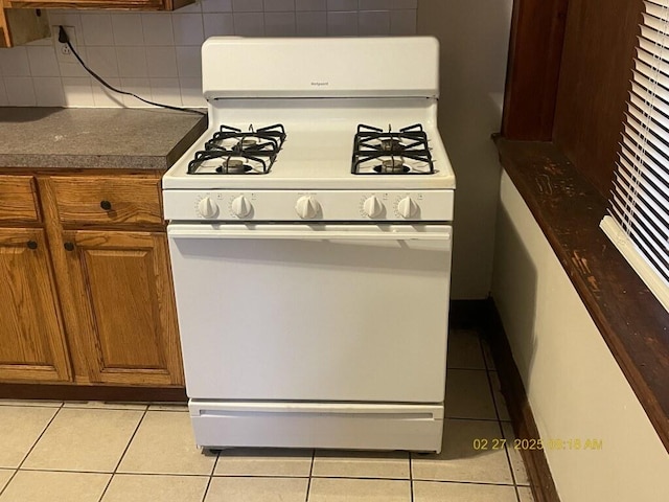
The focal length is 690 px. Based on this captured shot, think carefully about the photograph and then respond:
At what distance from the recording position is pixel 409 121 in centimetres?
213

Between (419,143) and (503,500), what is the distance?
1.00 metres

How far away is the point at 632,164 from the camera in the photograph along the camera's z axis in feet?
4.79

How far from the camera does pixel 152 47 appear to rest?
233cm

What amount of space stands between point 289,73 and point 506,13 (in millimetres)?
744

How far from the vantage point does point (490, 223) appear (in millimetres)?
2518

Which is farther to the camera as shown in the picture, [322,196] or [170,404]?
[170,404]

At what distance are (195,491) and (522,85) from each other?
1.57 m

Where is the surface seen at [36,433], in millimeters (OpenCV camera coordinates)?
(-933, 571, 2166)

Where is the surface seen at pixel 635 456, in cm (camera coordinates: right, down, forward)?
(53, 36, 122)

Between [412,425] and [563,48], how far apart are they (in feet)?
4.03

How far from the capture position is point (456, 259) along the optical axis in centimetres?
257

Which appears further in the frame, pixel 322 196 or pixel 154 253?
pixel 154 253

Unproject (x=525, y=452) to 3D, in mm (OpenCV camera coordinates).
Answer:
(545, 575, 1978)

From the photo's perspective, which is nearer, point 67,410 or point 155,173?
point 155,173

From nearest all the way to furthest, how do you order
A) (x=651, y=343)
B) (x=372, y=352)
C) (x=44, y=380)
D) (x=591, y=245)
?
(x=651, y=343) → (x=591, y=245) → (x=372, y=352) → (x=44, y=380)

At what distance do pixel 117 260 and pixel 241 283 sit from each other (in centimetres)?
45

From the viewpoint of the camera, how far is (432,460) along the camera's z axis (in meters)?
2.02

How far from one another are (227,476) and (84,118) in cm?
124

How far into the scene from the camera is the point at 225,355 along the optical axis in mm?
1870

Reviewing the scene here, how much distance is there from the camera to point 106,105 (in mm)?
2422

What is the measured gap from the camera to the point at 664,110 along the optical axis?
4.14 feet

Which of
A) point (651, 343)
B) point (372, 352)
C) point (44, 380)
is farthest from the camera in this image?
point (44, 380)
